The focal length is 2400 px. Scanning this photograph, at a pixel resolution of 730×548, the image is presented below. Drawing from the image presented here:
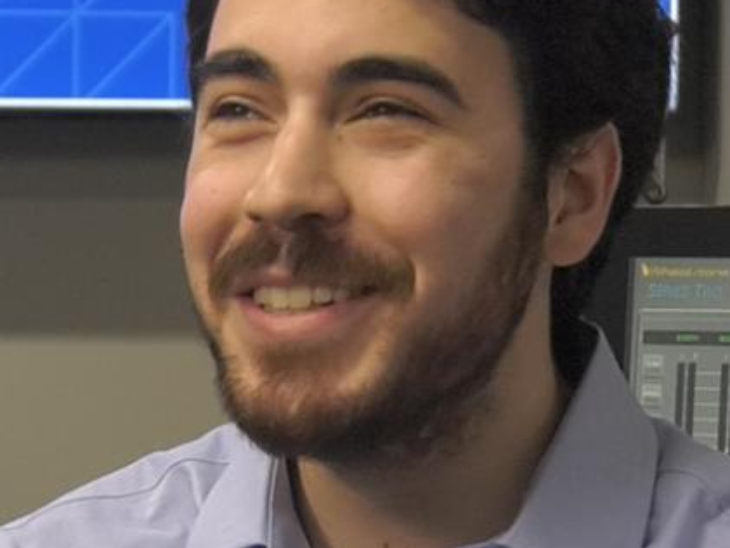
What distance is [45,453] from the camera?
261cm

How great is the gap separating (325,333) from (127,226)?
144 cm

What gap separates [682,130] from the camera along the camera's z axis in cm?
270

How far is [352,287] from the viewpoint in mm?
1194

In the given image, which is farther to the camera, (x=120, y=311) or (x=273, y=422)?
(x=120, y=311)

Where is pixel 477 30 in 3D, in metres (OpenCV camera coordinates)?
(0.06, -0.12, 1.23)

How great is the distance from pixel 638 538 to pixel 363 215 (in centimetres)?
21

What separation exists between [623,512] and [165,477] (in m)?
0.27

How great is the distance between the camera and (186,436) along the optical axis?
2.64m

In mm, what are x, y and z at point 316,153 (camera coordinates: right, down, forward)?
(-24, -60, 1192)

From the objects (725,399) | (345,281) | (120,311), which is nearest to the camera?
(345,281)

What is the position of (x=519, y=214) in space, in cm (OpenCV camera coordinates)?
(8, -3, 124)

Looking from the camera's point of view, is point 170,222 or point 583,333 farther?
point 170,222

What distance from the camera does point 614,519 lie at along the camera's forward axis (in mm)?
1202

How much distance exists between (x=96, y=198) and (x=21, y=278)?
0.39 ft

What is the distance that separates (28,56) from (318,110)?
1397mm

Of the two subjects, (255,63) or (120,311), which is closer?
(255,63)

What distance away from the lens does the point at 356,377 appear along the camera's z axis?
3.93ft

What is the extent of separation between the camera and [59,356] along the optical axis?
2.61 meters

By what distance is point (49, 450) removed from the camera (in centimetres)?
261

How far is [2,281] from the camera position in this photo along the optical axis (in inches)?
102

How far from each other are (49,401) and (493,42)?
1.46 metres

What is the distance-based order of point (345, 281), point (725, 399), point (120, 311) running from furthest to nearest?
1. point (120, 311)
2. point (725, 399)
3. point (345, 281)
